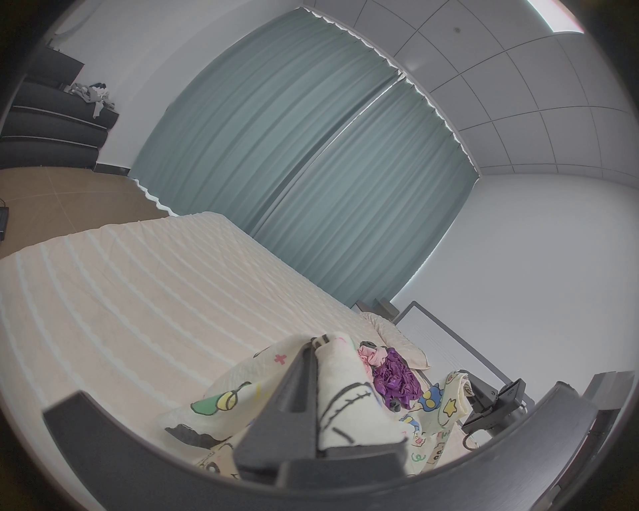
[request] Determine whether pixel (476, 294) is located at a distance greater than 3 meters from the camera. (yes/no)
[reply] no
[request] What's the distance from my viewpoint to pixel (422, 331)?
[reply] about 1.39 meters
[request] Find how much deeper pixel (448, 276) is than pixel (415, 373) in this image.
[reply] about 0.44 meters
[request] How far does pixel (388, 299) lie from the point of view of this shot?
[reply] about 2.04 meters
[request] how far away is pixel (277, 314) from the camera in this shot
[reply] about 0.65 meters
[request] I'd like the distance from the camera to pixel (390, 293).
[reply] about 2.03 meters
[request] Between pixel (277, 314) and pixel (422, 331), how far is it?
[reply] about 1.45 meters
